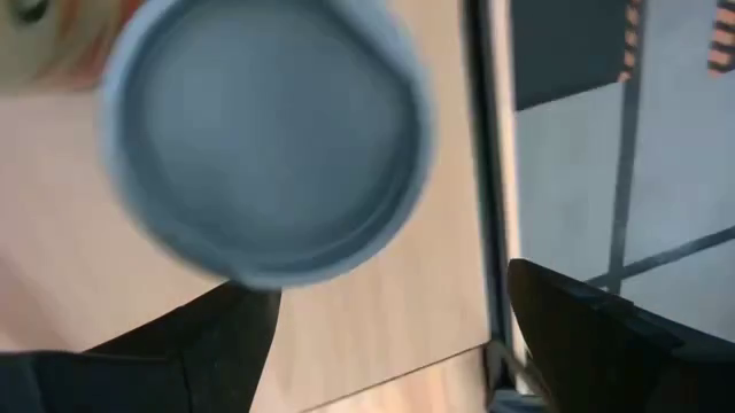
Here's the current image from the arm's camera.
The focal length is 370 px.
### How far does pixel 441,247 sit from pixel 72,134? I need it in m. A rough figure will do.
Roughly 0.19 m.

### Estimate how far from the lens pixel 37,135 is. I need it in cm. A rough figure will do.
I'd say 17 cm.

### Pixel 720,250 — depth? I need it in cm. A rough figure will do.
163 cm or so.

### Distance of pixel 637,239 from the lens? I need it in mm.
Looks like 1495 mm.

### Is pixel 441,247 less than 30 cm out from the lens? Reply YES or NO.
YES

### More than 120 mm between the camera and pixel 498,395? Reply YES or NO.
YES

